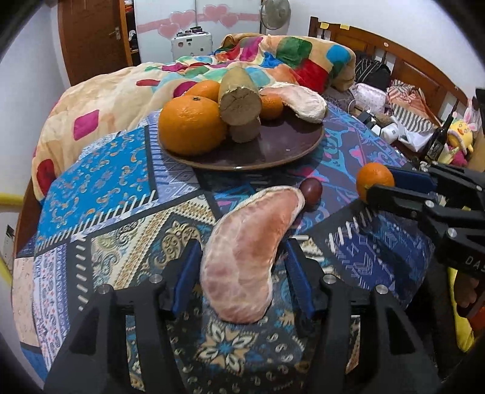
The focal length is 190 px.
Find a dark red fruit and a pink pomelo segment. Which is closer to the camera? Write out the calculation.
Dark red fruit: at (311, 189), depth: about 13.9 cm
Pink pomelo segment: at (249, 258), depth: about 10.3 cm
Comparison: 10.3 < 13.9
Closer: pink pomelo segment
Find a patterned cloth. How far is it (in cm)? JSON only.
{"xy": [121, 194], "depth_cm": 15.9}
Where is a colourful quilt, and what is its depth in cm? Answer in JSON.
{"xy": [273, 58], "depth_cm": 60.5}
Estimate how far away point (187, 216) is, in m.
0.14
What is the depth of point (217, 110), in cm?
15.0
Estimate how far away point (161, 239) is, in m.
0.13
